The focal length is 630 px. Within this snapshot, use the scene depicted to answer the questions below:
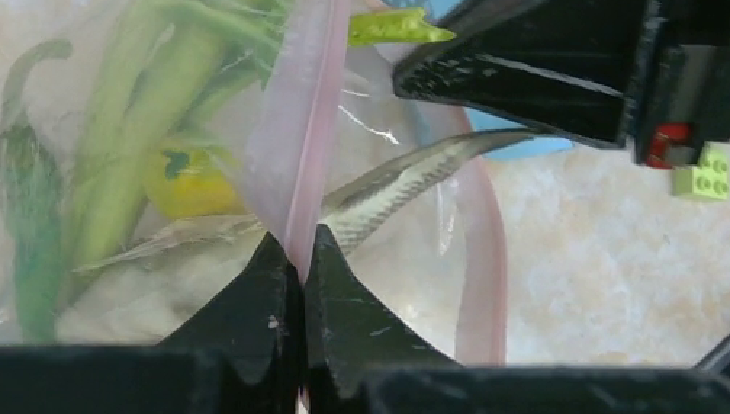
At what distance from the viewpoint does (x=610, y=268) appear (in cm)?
48.9

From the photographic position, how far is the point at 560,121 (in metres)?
0.21

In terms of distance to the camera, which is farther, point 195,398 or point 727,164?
point 727,164

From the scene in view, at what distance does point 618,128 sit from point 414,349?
0.478 feet

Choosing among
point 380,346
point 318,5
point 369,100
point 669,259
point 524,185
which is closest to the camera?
point 380,346

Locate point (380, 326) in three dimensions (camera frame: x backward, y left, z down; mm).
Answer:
(-91, -2, 17)

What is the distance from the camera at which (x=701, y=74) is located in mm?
168

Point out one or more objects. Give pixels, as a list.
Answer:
- pink zipper [315,86]

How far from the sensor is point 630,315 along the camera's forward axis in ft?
1.60

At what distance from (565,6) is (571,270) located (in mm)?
330

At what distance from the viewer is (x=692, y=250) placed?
0.51 m

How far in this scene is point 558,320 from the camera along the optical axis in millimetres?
469

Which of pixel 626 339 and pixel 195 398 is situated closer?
pixel 195 398

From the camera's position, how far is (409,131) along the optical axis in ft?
1.48

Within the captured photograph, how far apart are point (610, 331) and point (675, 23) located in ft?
1.17

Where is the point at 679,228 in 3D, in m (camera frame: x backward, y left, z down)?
(-0.513, -0.242, 0.015)

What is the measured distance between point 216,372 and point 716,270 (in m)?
0.56

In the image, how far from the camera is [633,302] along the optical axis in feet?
1.61
